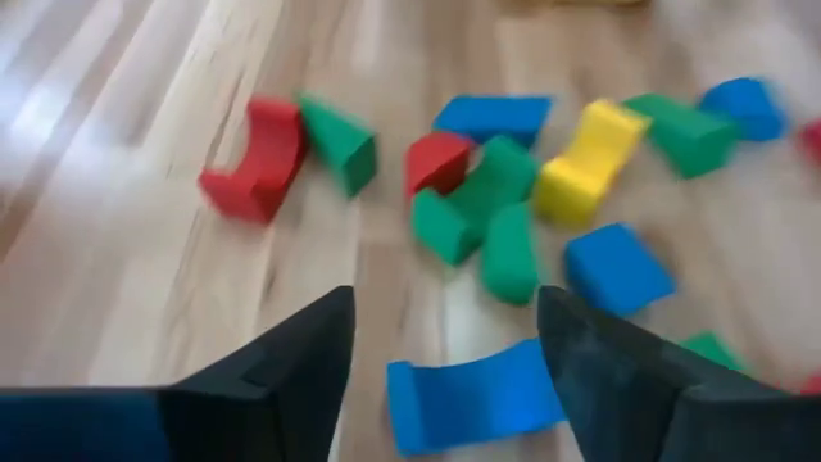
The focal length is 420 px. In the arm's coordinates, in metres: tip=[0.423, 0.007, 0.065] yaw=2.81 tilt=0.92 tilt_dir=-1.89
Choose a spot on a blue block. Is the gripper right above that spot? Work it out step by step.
Blue block: at (473, 393)
Where the gripper would land: (442, 376)
Gap right in the picture ≈ 0.012 m
Gap up in the picture ≈ -0.007 m
Picture right, in the arm's axes = (cos(yaw), sin(yaw)) = (cos(2.81), sin(2.81)) = (-0.946, 0.326)
Picture up, in the arm's axes = (-sin(yaw), cos(yaw)) = (-0.326, -0.946)
Move = gap right · picture right + gap up · picture up = 0.012 · (-0.946, 0.326) + (-0.007) · (-0.326, -0.946) = (-0.009, 0.011) m
Target = tip + move = (0.423, 0.007) + (-0.009, 0.011) = (0.414, 0.018) m
Distance to move = √((-0.009)² + 0.011²) = 0.014 m
Lined up (within 0.02 m)? 0.014 < 0.02, so yes
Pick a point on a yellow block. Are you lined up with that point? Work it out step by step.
Yellow block: at (589, 162)
Where the gripper would land: (442, 376)
Gap right in the picture ≈ 0.080 m
Gap up in the picture ≈ 0.105 m
Picture right, in the arm's axes = (cos(yaw), sin(yaw)) = (cos(2.81), sin(2.81)) = (-0.946, 0.326)
Picture up, in the arm's axes = (-sin(yaw), cos(yaw)) = (-0.326, -0.946)
Move = gap right · picture right + gap up · picture up = 0.080 · (-0.946, 0.326) + 0.105 · (-0.326, -0.946) = (-0.110, -0.073) m
Target = tip + move = (0.423, 0.007) + (-0.110, -0.073) = (0.313, -0.066) m
Distance to move = √((-0.110)² + (-0.073)²) = 0.132 m
Lined up (within 0.02 m)? 0.132 ≥ 0.02, so no
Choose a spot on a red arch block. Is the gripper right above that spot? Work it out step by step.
Red arch block: at (257, 162)
Where the gripper would land: (442, 376)
Gap right in the picture ≈ -0.097 m
Gap up in the picture ≈ 0.112 m
Picture right, in the arm's axes = (cos(yaw), sin(yaw)) = (cos(2.81), sin(2.81)) = (-0.946, 0.326)
Picture up, in the arm's axes = (-sin(yaw), cos(yaw)) = (-0.326, -0.946)
Move = gap right · picture right + gap up · picture up = -0.097 · (-0.946, 0.326) + 0.112 · (-0.326, -0.946) = (0.055, -0.138) m
Target = tip + move = (0.423, 0.007) + (0.055, -0.138) = (0.478, -0.131) m
Distance to move = √(0.055² + (-0.138)²) = 0.149 m
Lined up (within 0.02 m)? 0.149 ≥ 0.02, so no
